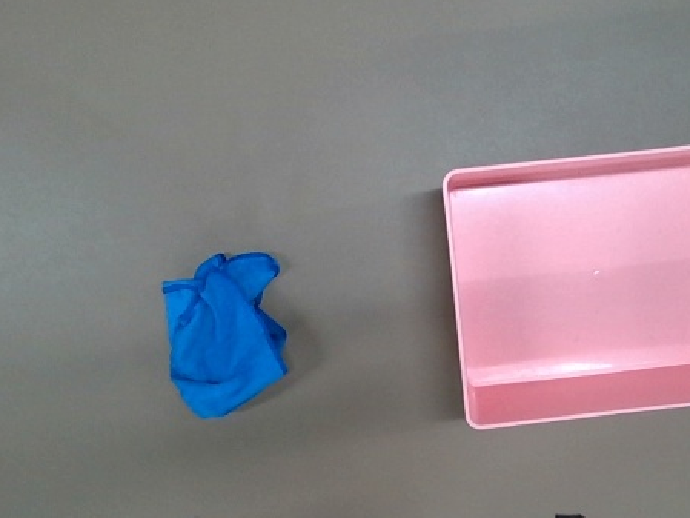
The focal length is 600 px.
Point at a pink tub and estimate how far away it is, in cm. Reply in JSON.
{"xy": [627, 282], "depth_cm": 63.2}
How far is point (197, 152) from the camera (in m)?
0.611
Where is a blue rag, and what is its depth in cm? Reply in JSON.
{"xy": [225, 343], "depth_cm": 61.1}
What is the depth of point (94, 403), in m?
0.657
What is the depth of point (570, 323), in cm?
64.0
